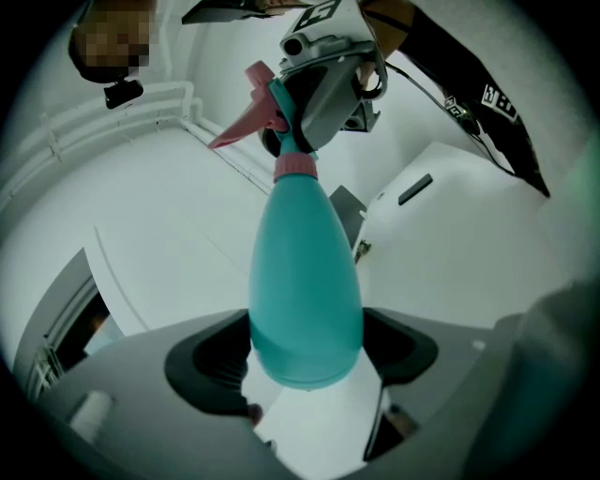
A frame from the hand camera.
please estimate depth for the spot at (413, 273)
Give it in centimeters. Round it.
approx. 25 centimeters
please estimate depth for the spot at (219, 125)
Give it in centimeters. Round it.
approx. 104 centimeters
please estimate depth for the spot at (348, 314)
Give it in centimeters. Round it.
approx. 8 centimeters
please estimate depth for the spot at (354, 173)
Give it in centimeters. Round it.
approx. 89 centimeters
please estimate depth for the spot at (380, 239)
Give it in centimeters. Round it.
approx. 48 centimeters
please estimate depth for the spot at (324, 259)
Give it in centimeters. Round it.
approx. 9 centimeters
